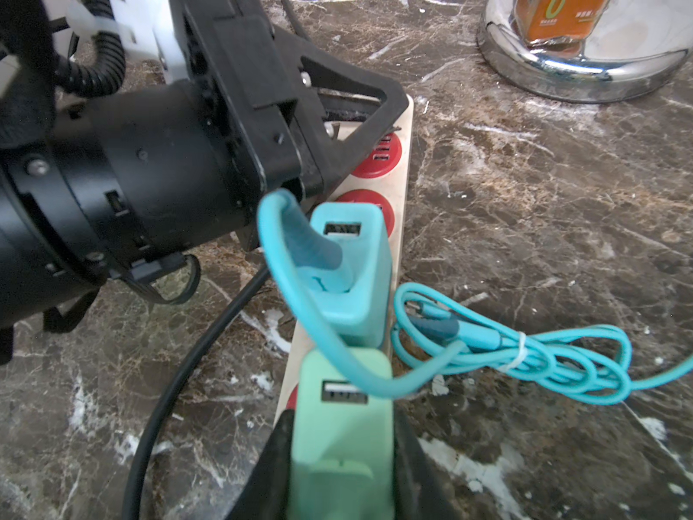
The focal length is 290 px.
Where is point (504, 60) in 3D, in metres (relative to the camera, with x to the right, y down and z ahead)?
(0.119, -0.141, 0.221)

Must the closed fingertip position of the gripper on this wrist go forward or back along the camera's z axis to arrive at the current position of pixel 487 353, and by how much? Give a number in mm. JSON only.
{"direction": "forward", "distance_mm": 30}

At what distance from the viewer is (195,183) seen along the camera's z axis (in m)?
0.096

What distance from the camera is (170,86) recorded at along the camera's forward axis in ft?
0.328

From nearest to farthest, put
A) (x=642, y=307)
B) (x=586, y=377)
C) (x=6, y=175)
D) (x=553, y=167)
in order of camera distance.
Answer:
1. (x=6, y=175)
2. (x=586, y=377)
3. (x=642, y=307)
4. (x=553, y=167)

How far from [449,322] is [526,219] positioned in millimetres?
97

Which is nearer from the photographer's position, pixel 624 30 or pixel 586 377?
pixel 586 377

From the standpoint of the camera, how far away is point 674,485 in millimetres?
124

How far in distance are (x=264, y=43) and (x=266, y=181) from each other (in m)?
0.040

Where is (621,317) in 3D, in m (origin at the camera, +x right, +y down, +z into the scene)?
(0.141, 0.027, 0.151)

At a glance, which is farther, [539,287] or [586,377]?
[539,287]

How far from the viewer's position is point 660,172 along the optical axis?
0.592 ft

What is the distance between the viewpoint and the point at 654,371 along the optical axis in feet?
0.461

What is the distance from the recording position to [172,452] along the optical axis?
149mm

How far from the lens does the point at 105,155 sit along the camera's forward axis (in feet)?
0.279

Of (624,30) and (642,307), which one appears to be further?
(624,30)

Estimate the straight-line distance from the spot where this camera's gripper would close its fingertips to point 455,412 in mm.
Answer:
74

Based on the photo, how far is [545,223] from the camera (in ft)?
0.576

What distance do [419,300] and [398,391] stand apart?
0.213ft

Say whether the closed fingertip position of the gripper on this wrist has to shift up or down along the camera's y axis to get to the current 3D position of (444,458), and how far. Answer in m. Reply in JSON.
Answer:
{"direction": "down", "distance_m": 0.036}

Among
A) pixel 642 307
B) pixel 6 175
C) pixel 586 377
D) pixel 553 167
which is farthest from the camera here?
pixel 553 167

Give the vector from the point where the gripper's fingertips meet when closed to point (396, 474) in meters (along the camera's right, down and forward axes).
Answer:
(0.014, -0.001, -0.023)

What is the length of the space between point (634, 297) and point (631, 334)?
19mm

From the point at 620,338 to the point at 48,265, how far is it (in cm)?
22.5

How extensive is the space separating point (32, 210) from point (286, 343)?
11.6 centimetres

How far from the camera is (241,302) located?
6.82 inches

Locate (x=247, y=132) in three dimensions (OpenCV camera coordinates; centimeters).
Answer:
(-2.7, -3.3, 7.9)
